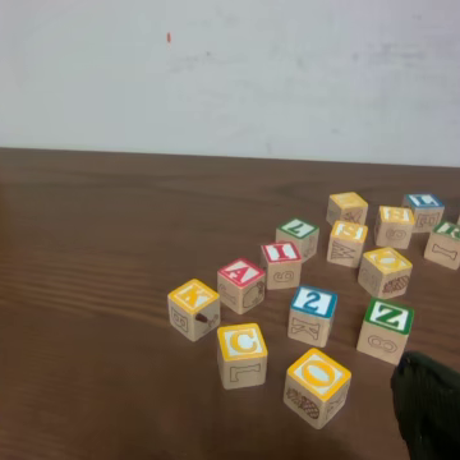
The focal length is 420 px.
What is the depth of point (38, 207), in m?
0.522
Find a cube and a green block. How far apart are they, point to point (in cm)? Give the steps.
Cube: pixel (318, 378), depth ≈ 25.2 cm
Green block: pixel (389, 314), depth ≈ 29.3 cm
Gap in the image plane ≈ 7.0 cm
Depth gap = 29.3 - 25.2 = 4.1 cm
Total distance = √(gap in the image plane² + depth gap²) = √(7.0² + 4.1²) = 8.1 cm
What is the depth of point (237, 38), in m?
0.535
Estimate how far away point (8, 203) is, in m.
0.537
